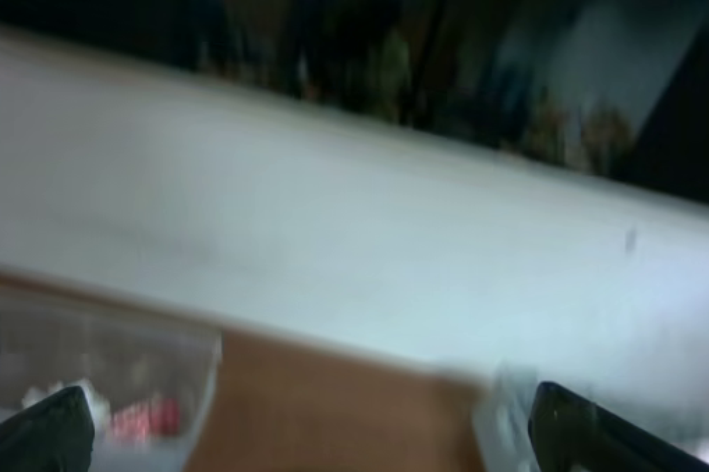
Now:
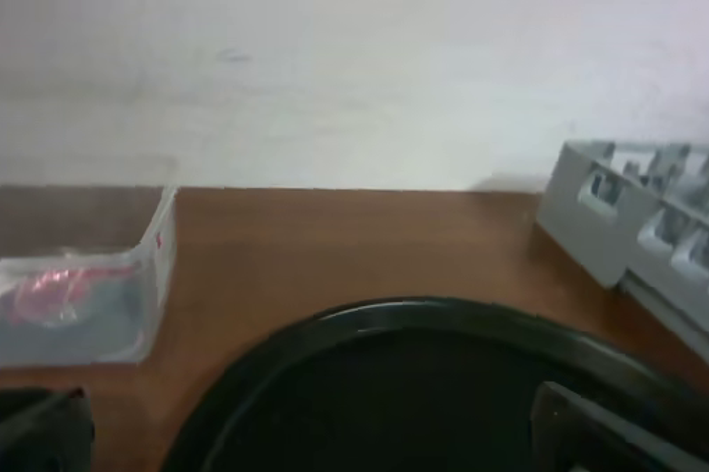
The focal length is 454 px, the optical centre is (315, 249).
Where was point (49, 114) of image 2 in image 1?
[142, 253]
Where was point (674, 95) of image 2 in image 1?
[602, 344]
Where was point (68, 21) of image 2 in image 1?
[175, 204]
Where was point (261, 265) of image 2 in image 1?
[262, 419]
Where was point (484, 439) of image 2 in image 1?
out of view
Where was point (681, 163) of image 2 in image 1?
hidden
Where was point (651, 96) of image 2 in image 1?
[584, 341]
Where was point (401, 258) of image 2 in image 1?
[361, 434]
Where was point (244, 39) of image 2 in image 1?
[292, 242]
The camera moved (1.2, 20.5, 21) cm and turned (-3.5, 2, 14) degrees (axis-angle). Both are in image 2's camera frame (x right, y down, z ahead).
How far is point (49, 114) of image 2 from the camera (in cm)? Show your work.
In image 1: (142, 253)
Lens distortion: small
Without the rotation = (142, 253) rotated by (3.5, -2, -14) degrees = (127, 270)
Disparity in y = 270 − 114 = 156 px
Pixels from centre = 270 − 249 = 21 px
Depth = (focal length × move down − pixels from centre × move ahead) ÷ disparity = (454 × 20.5 − 21 × 21) ÷ 156 = (9307 − 441) ÷ 156 = 8866 ÷ 156 = 56.8 cm
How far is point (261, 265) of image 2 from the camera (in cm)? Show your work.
In image 1: (262, 419)
Lens distortion: small
Without the rotation = (262, 419) rotated by (3.5, -2, -14) degrees = (286, 398)
Disparity in y = 398 − 265 = 133 px
Pixels from centre = 398 − 249 = 149 px
Depth = (focal length × move down − pixels from centre × move ahead) ÷ disparity = (454 × 20.5 − 149 × 21) ÷ 133 = (9307 − 3129) ÷ 133 = 6178 ÷ 133 = 46.5 cm
